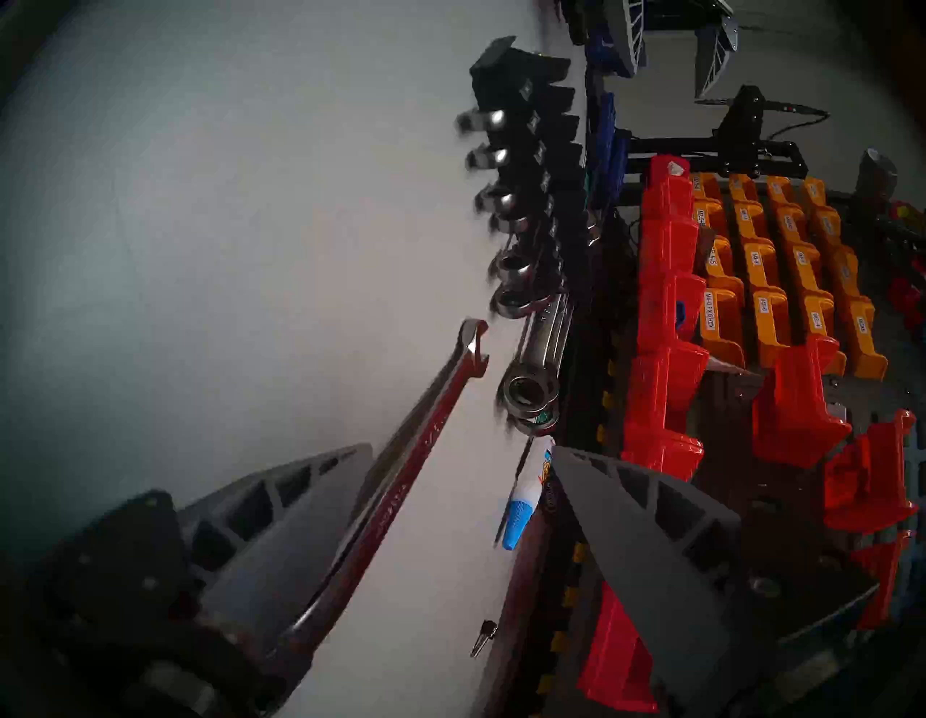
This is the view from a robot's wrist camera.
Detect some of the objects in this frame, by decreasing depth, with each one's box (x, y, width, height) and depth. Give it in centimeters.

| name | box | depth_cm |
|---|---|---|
| red plastic bin | [647, 155, 43, 31] | 52.3 |
| red plastic bin | [639, 218, 60, 58] | 41.7 |
| red plastic bin | [637, 272, 69, 82] | 37.1 |
| blue and white marker | [502, 436, 52, 114] | 28.4 |
| red plastic bin | [577, 583, 81, 130] | 23.6 |
| silver wrench | [495, 225, 45, 61] | 19.5 |
| silver wrench | [265, 319, 224, 344] | 12.6 |

